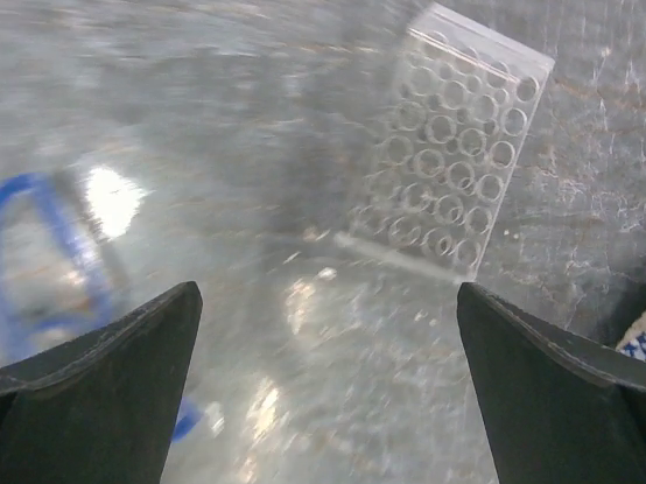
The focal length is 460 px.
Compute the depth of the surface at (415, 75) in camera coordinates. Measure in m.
around 0.263 m
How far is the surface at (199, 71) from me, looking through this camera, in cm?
around 24.3 cm
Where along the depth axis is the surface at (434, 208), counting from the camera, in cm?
around 27.5 cm
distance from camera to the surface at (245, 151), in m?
around 0.252 m
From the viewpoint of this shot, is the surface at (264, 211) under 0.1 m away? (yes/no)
no
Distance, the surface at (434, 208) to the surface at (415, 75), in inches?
around 3.1 in
